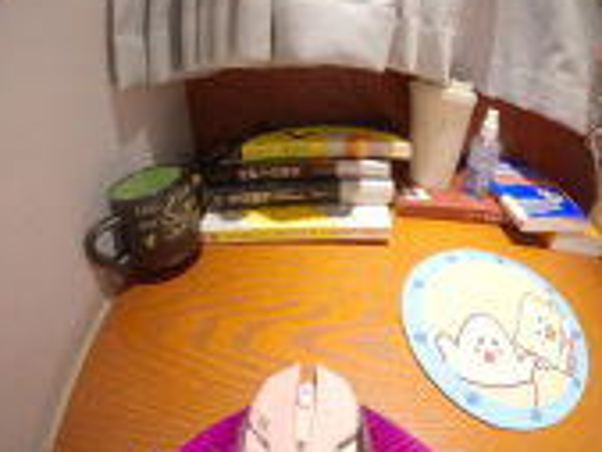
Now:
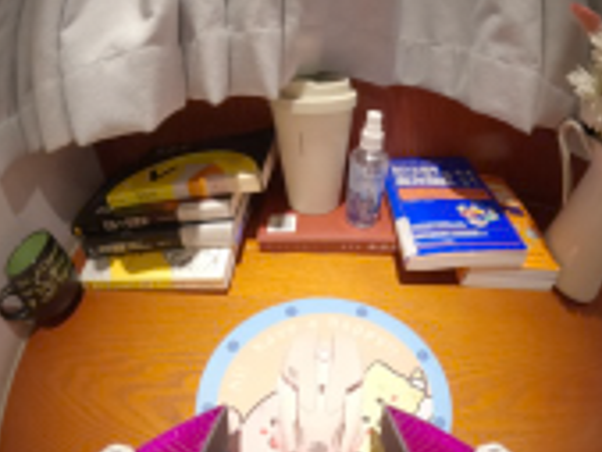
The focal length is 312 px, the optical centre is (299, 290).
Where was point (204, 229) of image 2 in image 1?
[365, 185]
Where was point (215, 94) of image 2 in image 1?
[412, 66]
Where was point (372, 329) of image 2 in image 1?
[512, 273]
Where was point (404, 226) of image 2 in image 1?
[509, 200]
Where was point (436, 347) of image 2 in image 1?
[554, 286]
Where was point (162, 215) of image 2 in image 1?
[318, 167]
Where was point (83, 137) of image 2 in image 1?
[308, 54]
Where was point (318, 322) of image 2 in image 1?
[475, 267]
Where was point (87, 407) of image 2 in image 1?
[251, 362]
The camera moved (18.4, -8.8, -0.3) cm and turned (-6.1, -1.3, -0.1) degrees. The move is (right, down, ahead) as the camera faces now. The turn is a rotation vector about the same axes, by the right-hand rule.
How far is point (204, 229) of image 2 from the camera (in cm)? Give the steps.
Same point in image 1: (365, 185)
Lens distortion: too large to triangulate
Estimated depth: about 31.8 cm
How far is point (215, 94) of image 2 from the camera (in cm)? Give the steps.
Same point in image 1: (412, 66)
Lens distortion: too large to triangulate
Estimated depth: about 20.7 cm
